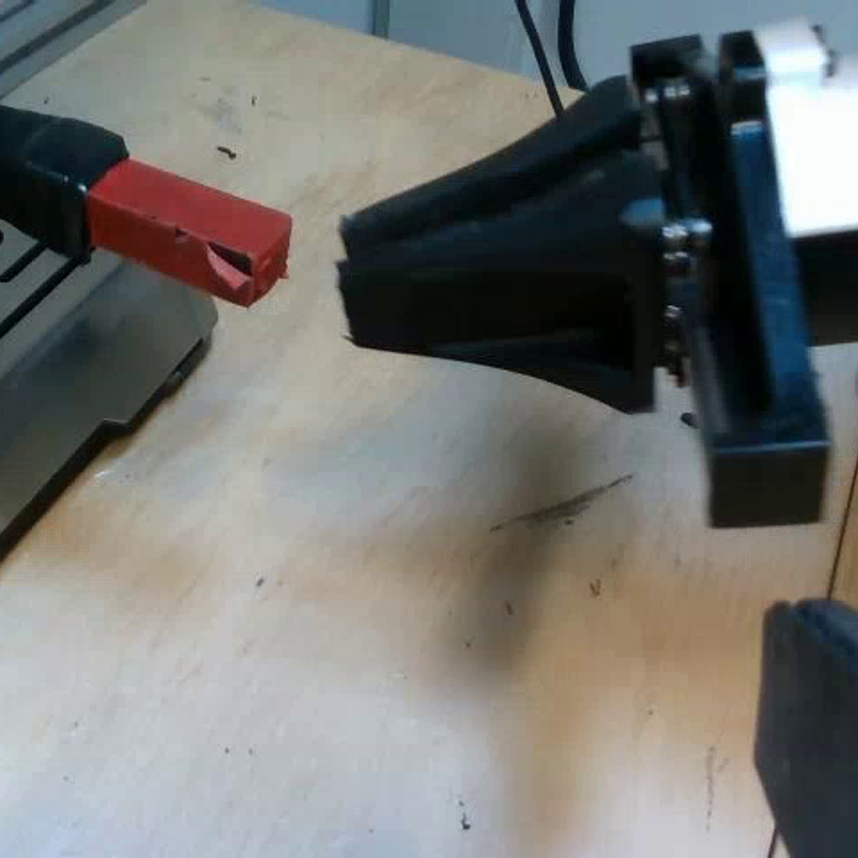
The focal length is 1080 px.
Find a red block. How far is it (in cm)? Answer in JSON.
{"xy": [185, 229], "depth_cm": 25.3}
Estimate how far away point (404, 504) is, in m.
0.400
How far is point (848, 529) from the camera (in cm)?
40.1
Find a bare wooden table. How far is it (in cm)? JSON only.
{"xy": [336, 590], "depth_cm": 37.1}
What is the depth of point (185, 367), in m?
0.443
